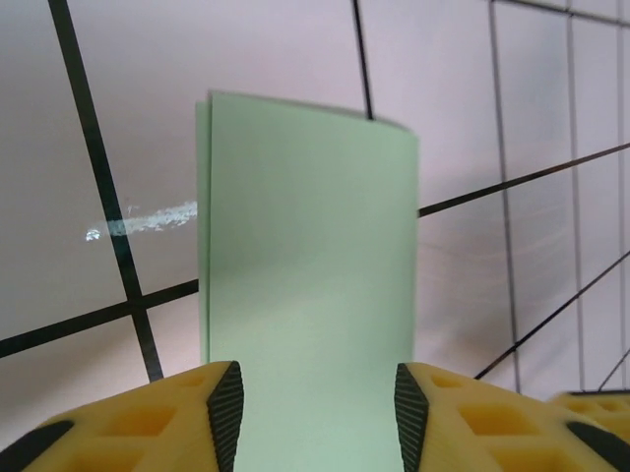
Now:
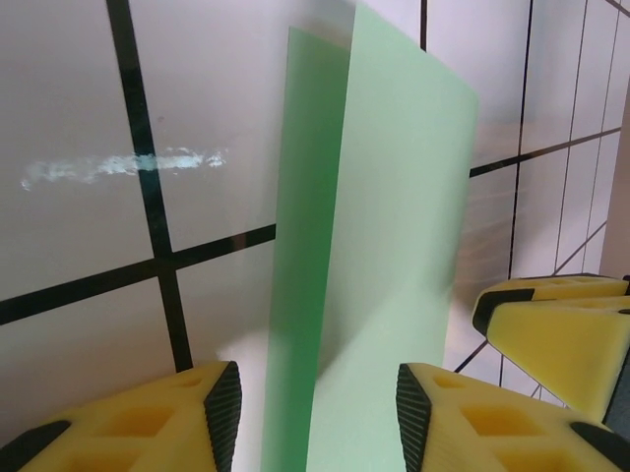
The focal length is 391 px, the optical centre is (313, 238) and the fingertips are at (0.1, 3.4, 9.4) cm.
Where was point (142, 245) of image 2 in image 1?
[116, 290]
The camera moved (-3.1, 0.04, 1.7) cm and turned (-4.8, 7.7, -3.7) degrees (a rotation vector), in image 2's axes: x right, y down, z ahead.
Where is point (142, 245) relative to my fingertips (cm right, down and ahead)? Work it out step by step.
In image 1: (116, 290)
Lens distortion: small
With the camera's turn undone = (116, 290) rotated by (4.8, -7.7, 3.7) degrees = (44, 244)
Disparity in x = 44 - 142 = -98 px
Pixels from centre = 44 - 313 = -269 px
Depth = (focal length * move right - pixels from centre * move ahead) / disparity = (391 * (-3.1) - (-269) * 1.7) / (-98) = (-1212.1 - (-457.3)) / (-98) = -754.8 / (-98) = 7.7 cm
Right of the camera = (x - centre x) * depth / focal length = (142 - 313) * 7.7 / 391 = -3.4 cm
Down from the camera = (y - centre y) * depth / focal length = (245 - 238) * 7.7 / 391 = 0.1 cm
Offset = (right, down, depth) - fingertips = (-3.4, 0.1, 7.7) - (0.1, 3.4, 9.4) = (-3.5, -3.3, -1.7) cm
Between the fingers? no
